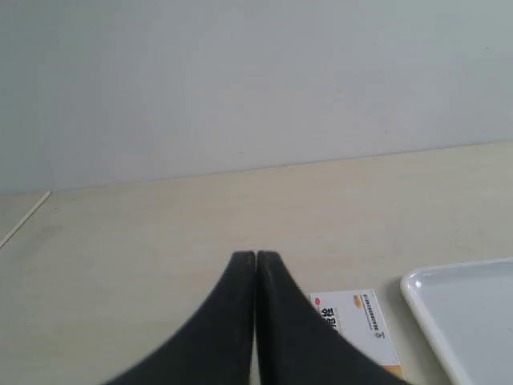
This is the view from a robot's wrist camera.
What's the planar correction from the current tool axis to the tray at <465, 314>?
right by 18.9 centimeters, down by 17.3 centimeters

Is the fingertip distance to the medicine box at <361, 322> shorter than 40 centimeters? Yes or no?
yes

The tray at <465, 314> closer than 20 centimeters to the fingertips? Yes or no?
no

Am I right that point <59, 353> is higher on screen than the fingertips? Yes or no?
no

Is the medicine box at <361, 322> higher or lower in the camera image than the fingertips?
lower

